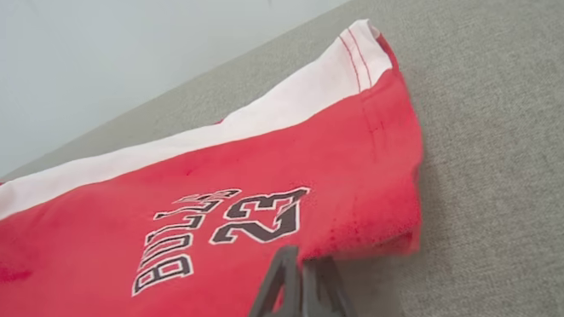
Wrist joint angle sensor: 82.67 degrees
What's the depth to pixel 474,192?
14.0 centimeters
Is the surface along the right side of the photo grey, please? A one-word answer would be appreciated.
Yes
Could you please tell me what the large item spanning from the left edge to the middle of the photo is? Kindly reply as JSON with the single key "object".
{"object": "red and white garment"}
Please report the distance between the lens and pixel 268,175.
18.2 centimeters
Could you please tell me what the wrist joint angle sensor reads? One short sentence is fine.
The wrist joint angle sensor reads 82.67 degrees.
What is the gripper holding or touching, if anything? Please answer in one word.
Fabric
